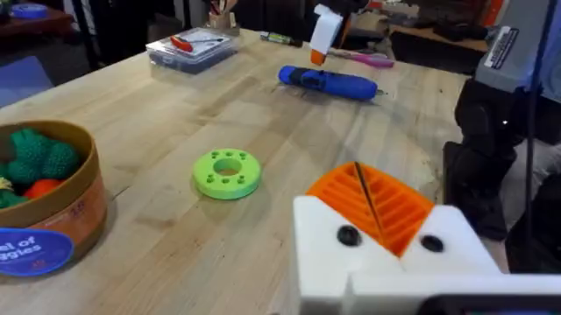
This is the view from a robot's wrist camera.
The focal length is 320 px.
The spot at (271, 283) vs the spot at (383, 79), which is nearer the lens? the spot at (271, 283)
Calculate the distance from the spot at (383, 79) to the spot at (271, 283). 61.0 cm
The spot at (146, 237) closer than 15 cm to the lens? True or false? false
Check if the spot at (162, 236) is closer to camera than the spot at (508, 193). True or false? true
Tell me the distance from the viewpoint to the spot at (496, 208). 40.5 cm
